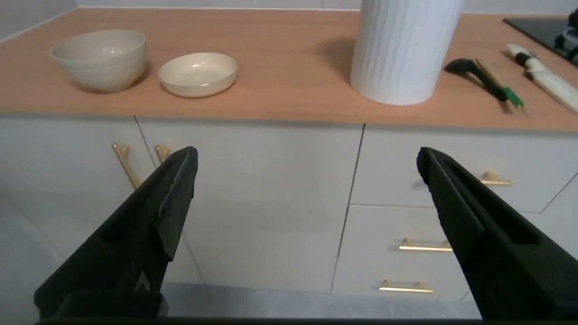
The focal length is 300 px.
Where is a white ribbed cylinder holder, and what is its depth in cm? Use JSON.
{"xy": [405, 45], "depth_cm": 38.4}
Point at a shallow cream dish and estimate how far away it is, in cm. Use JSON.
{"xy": [199, 73], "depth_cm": 51.5}
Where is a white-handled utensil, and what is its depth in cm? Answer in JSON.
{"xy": [540, 70], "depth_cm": 50.7}
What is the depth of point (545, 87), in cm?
48.1
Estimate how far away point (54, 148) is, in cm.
52.0
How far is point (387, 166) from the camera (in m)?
0.503
